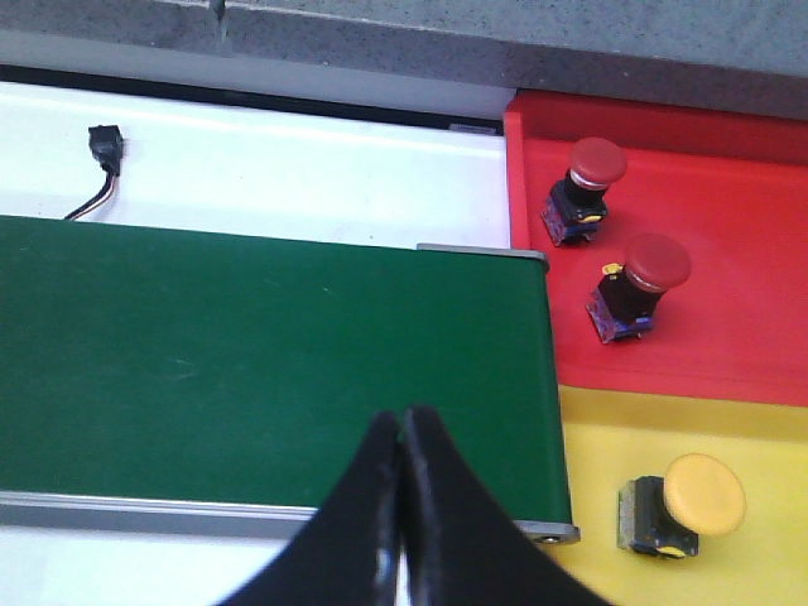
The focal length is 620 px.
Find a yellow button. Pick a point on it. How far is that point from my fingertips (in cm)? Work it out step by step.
Where the fingertips would meet: at (415, 459), depth ≈ 11.7 cm
Yellow button: at (705, 499), depth ≈ 28.8 cm
Forward = object depth − fingertip depth = 28.8 − 11.7 = 17.1 cm
Right of the fingertips ≈ 13.7 cm
Down from the fingertips ≈ 6.5 cm
Straight-line distance = √(forward² + right² + down²) = √(17.1² + 13.7² + 6.5²) = 22.9 cm
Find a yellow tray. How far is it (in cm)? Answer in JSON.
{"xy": [624, 436], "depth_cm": 38.0}
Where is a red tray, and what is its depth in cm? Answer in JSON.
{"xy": [716, 179], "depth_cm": 50.3}
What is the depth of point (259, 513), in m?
0.278
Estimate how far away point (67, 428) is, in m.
0.288
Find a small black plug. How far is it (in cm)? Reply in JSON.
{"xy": [105, 138], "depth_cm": 45.5}
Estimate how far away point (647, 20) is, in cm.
45.3
